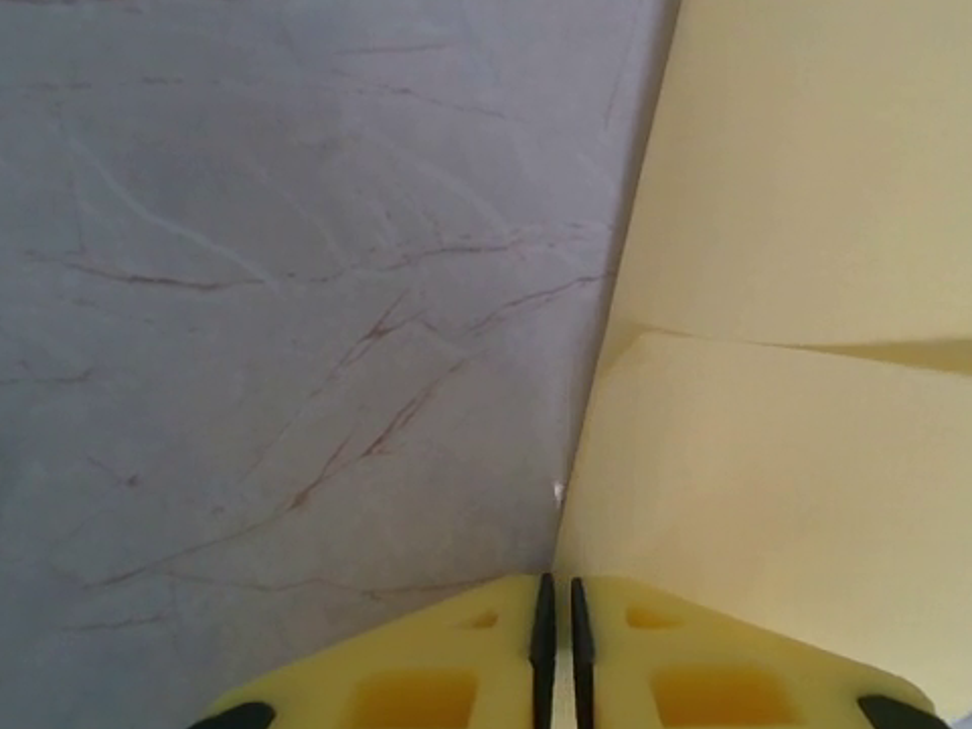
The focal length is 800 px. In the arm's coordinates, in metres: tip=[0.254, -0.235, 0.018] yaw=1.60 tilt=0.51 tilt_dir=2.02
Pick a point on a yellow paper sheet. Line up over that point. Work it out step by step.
Yellow paper sheet: at (934, 146)
Spot straight below the gripper: (553, 607)
Offset right in the picture ≈ 0.051 m
Offset up in the picture ≈ 0.053 m
Picture right, in the arm's axes = (cos(yaw), sin(yaw)) = (cos(1.60), sin(1.60)) = (-0.029, 1.000)
Picture up, in the arm's axes = (-sin(yaw), cos(yaw)) = (-1.000, -0.029)
Move = offset right × picture right + offset up × picture up = 0.051 × (-0.029, 1.000) + 0.053 × (-1.000, -0.029) = (-0.054, 0.049) m
Goal = tip + move = (0.254, -0.235) + (-0.054, 0.049) = (0.200, -0.186) m
Distance to move = √((-0.054)² + 0.049²) = 0.073 m
Already lined up (within 0.02 m)? 0.073 ≥ 0.02, so no
